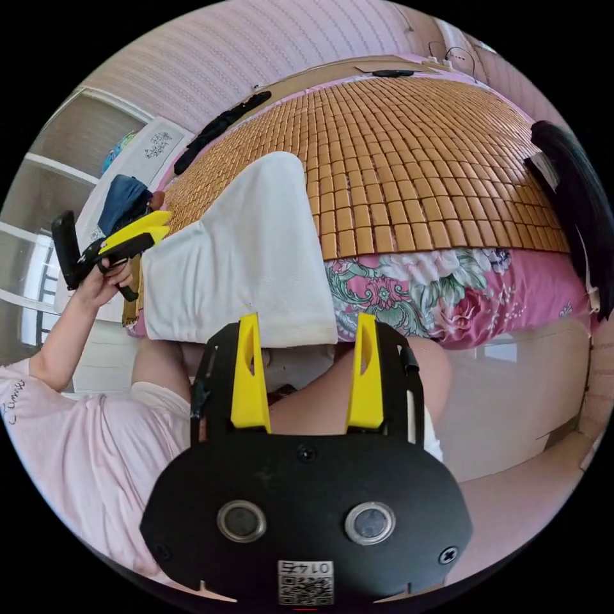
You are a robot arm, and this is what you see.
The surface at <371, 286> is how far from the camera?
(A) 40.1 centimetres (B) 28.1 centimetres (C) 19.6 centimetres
C

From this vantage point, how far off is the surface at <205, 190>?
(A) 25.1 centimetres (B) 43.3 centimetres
B

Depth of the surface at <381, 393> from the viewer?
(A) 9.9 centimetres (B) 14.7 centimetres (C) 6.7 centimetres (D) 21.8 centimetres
C

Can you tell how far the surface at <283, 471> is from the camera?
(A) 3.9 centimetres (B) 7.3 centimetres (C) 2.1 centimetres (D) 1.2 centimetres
A

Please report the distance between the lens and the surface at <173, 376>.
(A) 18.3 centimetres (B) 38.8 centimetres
B

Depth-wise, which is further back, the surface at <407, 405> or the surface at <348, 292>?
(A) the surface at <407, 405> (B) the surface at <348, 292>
B

